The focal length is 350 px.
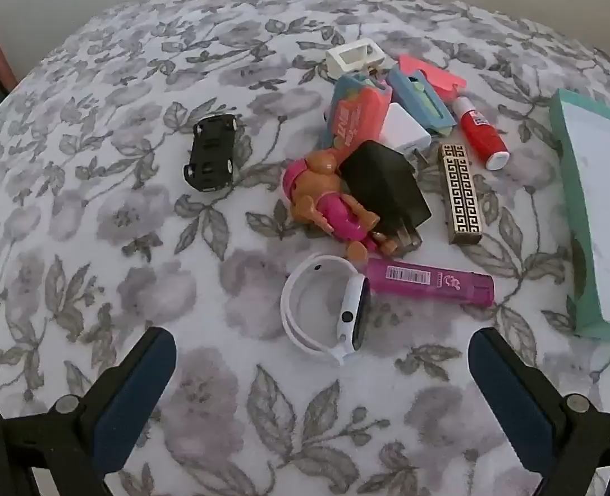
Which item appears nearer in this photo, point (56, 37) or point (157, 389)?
point (157, 389)

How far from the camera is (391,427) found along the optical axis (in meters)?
0.165

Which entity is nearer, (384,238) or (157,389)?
(157,389)

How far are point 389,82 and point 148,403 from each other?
0.274 metres

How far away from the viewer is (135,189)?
26.7 cm

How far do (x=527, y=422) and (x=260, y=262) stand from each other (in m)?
0.182

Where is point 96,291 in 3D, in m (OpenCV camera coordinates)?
(-0.157, 0.034, 0.224)

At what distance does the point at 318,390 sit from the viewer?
0.591 ft

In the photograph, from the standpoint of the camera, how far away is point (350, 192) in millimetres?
212

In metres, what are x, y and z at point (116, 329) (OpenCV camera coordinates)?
(-0.130, 0.057, 0.208)

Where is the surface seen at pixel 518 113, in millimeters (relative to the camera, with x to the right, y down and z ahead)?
(204, -127, 265)

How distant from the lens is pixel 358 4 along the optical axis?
0.396m

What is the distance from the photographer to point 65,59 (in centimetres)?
46.2

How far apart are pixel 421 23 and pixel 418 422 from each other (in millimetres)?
437

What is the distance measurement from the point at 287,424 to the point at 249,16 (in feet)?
1.619

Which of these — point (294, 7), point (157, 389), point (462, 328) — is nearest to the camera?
point (157, 389)

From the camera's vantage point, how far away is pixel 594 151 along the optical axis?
0.232 metres

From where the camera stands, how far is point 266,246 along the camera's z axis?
0.227 m

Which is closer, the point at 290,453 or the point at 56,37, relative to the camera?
the point at 290,453

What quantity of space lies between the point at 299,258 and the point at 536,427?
175 millimetres

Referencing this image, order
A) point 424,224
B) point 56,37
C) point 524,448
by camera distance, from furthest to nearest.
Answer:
1. point 56,37
2. point 424,224
3. point 524,448

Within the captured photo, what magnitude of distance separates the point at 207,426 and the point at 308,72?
319mm

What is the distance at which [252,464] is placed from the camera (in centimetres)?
16.2
